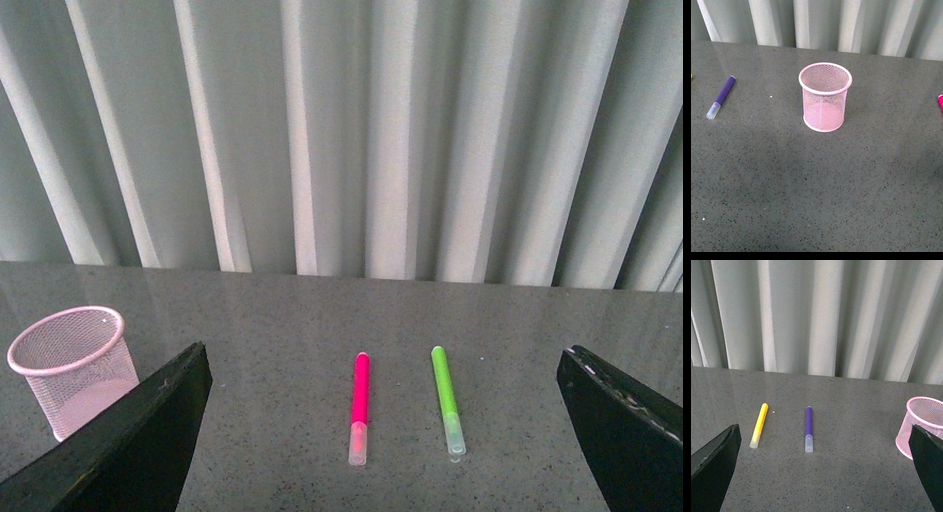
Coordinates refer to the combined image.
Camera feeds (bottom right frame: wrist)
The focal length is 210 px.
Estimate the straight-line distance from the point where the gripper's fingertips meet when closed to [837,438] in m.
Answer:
0.359

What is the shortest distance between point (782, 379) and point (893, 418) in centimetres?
33.5

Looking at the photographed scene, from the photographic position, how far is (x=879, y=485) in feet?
1.170

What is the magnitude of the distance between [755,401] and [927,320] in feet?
1.709

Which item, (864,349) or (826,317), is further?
(864,349)

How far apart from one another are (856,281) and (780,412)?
0.394 metres

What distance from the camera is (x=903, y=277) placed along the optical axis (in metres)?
0.569

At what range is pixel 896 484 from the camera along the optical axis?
1.191 ft

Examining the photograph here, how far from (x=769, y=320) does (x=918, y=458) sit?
1.853ft

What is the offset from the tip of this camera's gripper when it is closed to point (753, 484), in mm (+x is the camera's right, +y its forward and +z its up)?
(-108, 234, -140)

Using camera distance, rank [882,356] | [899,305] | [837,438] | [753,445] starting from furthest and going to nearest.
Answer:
[882,356]
[899,305]
[837,438]
[753,445]

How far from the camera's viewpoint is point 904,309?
0.596m

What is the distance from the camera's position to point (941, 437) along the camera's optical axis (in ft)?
1.220

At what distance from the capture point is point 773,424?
46.8 centimetres

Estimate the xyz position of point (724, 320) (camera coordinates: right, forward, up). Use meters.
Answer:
(-0.261, 0.575, 0.186)

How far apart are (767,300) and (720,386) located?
27.5cm

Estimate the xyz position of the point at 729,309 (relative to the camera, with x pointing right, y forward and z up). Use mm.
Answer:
(-243, 565, 213)

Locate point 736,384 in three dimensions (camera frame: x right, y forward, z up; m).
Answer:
(-0.238, 0.603, 0.004)

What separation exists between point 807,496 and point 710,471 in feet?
0.968

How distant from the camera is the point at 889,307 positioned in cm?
60.8

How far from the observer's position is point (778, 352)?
0.639 m

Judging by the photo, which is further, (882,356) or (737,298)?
(882,356)

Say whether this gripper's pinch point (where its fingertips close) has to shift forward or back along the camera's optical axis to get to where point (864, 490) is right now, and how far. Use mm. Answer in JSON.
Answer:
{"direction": "forward", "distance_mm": 244}

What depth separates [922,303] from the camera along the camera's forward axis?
0.559 meters

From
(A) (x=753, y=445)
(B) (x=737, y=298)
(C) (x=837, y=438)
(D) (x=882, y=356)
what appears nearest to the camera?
(A) (x=753, y=445)

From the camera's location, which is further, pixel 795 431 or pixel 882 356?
pixel 882 356

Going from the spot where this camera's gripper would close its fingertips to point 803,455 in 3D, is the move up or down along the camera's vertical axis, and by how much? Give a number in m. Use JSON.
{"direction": "down", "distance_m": 0.110}
